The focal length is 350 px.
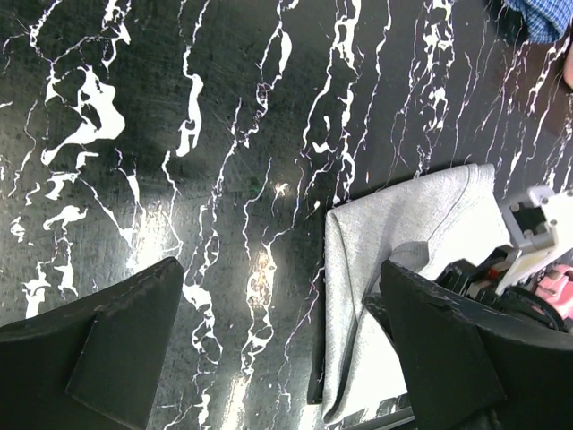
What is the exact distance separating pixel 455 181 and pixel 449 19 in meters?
0.157

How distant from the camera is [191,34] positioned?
21.3cm

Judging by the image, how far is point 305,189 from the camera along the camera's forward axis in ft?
0.948

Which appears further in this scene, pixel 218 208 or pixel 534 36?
pixel 534 36

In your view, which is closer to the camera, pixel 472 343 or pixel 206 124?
pixel 472 343

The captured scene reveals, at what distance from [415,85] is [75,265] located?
0.314 metres

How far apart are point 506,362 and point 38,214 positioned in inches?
8.89

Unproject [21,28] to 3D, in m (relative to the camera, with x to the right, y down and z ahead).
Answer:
(-0.132, -0.094, 0.172)

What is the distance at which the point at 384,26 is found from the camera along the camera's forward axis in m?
0.288

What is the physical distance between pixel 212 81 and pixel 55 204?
121 millimetres

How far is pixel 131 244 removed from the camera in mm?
226

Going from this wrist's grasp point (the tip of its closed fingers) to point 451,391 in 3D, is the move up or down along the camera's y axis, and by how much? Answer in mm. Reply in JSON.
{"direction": "down", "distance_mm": 25}

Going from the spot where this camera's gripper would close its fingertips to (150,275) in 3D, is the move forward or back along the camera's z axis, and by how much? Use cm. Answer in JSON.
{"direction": "back", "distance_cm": 3.4}

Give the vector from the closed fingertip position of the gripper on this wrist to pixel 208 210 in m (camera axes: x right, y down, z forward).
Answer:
(-0.055, -0.025, 0.099)

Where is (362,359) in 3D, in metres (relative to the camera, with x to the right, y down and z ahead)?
(0.076, 0.145, 0.357)

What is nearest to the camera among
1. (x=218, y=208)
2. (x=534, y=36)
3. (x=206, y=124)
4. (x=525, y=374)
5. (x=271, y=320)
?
(x=525, y=374)

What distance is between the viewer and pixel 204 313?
10.58 inches

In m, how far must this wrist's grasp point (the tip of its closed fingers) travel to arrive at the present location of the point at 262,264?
0.138

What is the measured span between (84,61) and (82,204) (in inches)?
3.16

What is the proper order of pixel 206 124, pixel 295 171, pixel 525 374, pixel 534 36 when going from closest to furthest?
1. pixel 525 374
2. pixel 206 124
3. pixel 295 171
4. pixel 534 36

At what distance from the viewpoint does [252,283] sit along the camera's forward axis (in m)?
0.285

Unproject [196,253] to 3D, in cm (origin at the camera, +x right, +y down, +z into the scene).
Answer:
(-6.6, 2.6, 25.3)

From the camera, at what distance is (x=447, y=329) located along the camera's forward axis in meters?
0.091

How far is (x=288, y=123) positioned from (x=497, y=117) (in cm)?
29.0

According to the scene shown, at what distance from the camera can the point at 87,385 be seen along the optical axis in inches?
2.96

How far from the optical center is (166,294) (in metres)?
0.125

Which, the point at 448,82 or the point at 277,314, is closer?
the point at 277,314
